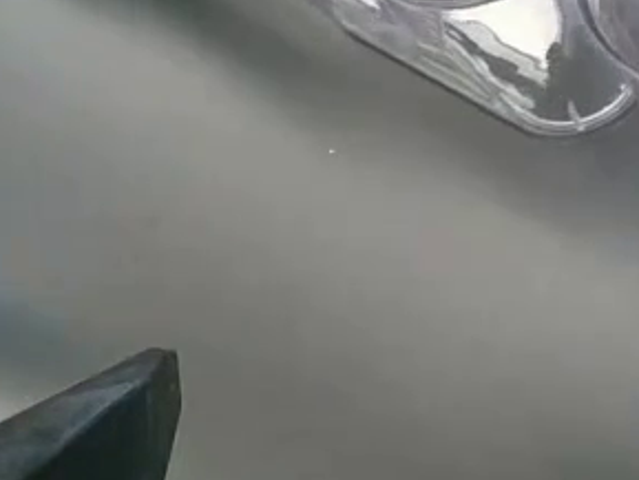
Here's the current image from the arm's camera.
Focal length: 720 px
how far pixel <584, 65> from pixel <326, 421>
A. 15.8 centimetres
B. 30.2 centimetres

A.

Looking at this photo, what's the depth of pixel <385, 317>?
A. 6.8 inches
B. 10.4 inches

B.

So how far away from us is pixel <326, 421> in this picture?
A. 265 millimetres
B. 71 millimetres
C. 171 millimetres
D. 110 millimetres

A.

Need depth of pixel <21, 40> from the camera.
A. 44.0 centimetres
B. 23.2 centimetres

A.

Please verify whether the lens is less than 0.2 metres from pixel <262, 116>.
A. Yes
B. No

B.

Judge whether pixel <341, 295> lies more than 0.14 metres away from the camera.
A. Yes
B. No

A.

